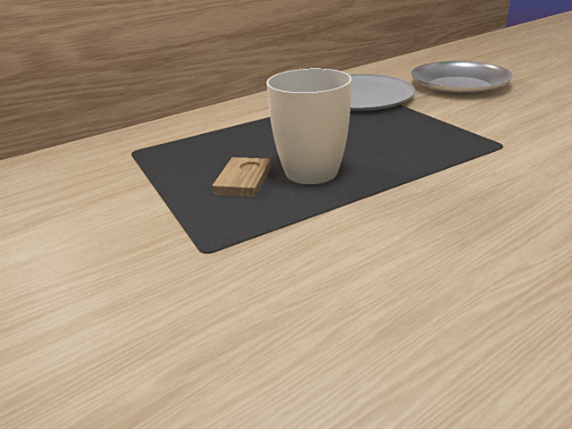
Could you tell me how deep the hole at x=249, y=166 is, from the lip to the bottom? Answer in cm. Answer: 0.4 centimetres
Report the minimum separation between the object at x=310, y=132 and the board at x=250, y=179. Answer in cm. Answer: 1.7 centimetres
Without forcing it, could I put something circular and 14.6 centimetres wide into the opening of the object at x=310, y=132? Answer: no
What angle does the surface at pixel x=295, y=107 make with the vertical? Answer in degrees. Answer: 1 deg
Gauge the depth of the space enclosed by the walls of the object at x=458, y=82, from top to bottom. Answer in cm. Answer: 2.1 centimetres
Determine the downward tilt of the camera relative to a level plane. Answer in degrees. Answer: 32 deg
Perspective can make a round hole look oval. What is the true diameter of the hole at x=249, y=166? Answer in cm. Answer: 2.5 centimetres
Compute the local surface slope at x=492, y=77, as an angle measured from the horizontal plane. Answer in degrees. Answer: 27 deg
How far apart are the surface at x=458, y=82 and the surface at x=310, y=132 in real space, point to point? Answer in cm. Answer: 46.1 centimetres
